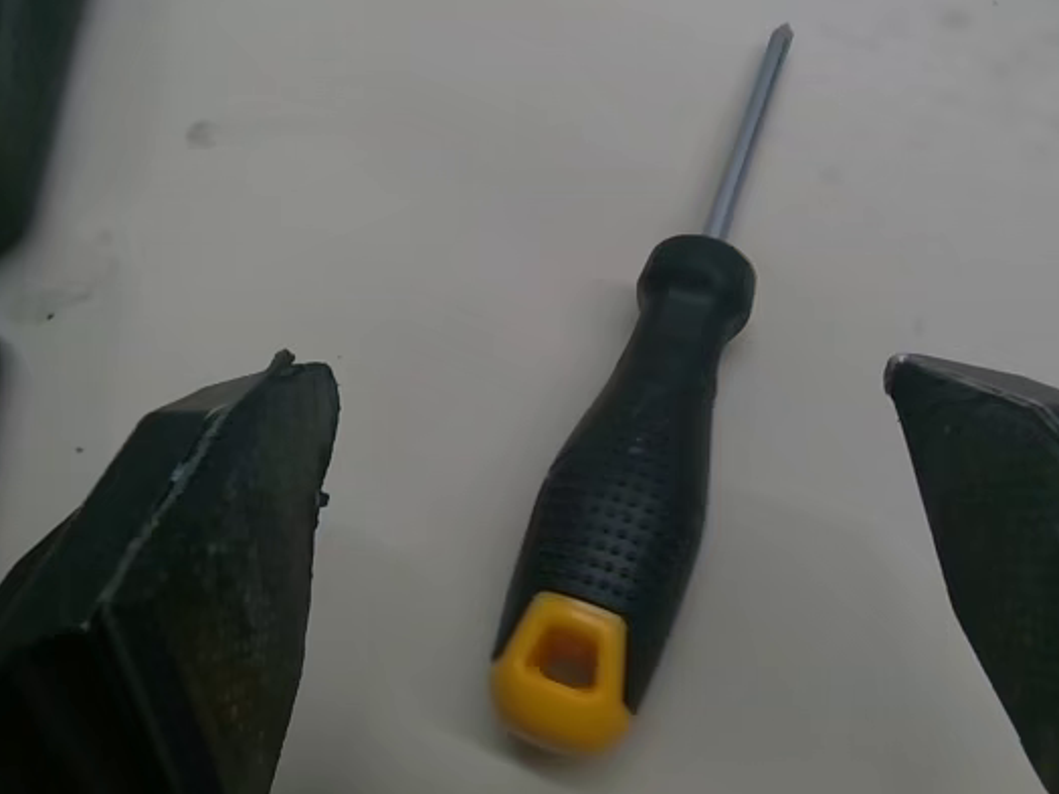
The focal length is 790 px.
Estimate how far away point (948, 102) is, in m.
0.174
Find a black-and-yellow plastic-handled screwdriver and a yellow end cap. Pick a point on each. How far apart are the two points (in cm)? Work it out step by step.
Black-and-yellow plastic-handled screwdriver: pixel (613, 536), depth ≈ 11.2 cm
Yellow end cap: pixel (560, 669), depth ≈ 10.8 cm
Gap across the image ≈ 1.9 cm
Depth gap = 11.2 - 10.8 = 0.4 cm
Total distance = √(gap across the image² + depth gap²) = √(1.9² + 0.4²) = 1.9 cm
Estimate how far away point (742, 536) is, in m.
0.120
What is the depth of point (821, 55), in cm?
18.5
